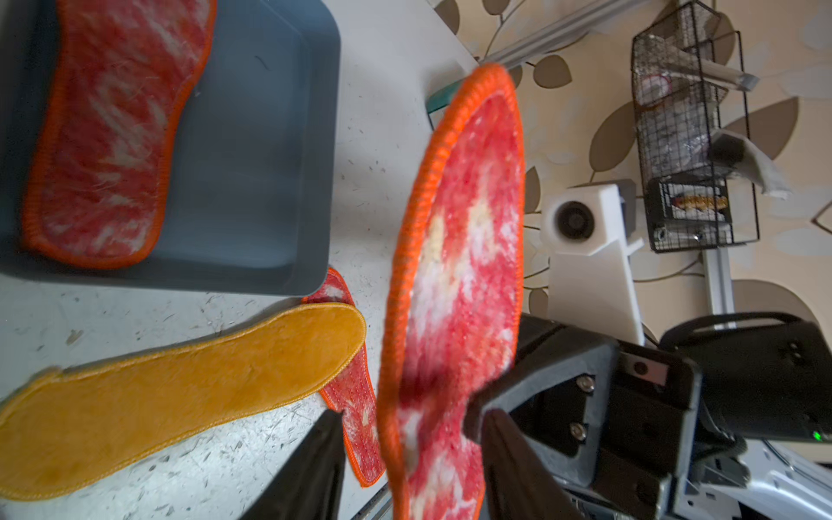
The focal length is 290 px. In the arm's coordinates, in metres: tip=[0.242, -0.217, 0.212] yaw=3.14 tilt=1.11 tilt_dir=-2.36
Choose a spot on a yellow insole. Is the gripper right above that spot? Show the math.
Yellow insole: pixel (91, 419)
Spot straight below the gripper: (414, 422)
Gap right in the picture: about -0.043 m
Gap up in the picture: about -0.019 m
Picture right, in the arm's axes = (cos(yaw), sin(yaw)) = (cos(3.14), sin(3.14)) = (-1.000, 0.002)
Picture up, in the arm's axes = (-sin(yaw), cos(yaw)) = (-0.002, -1.000)
Move = gap right * picture right + gap up * picture up = -0.043 * (-1.000, 0.002) + (-0.019) * (-0.002, -1.000) = (0.043, 0.019) m
Target = tip + move = (0.242, -0.217) + (0.043, 0.019) = (0.285, -0.198) m
Distance to move = sqrt(0.043^2 + 0.019^2) = 0.047 m
Lined up (within 0.02 m)? 0.047 >= 0.02, so no
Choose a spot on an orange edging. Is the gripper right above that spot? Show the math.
Orange edging: pixel (489, 82)
Spot straight below the gripper: (414, 422)
Gap right in the picture: about -0.012 m (measured parallel to the ground, though from here the point appears right of the landing spot)
Gap up in the picture: about 0.095 m
Picture right, in the arm's axes = (cos(yaw), sin(yaw)) = (cos(3.14), sin(3.14)) = (-1.000, 0.002)
Picture up, in the arm's axes = (-sin(yaw), cos(yaw)) = (-0.002, -1.000)
Move = gap right * picture right + gap up * picture up = -0.012 * (-1.000, 0.002) + 0.095 * (-0.002, -1.000) = (0.012, -0.095) m
Target = tip + move = (0.242, -0.217) + (0.012, -0.095) = (0.254, -0.312) m
Distance to move = sqrt(0.012^2 + (-0.095)^2) = 0.096 m
Lined up (within 0.02 m)? 0.096 >= 0.02, so no
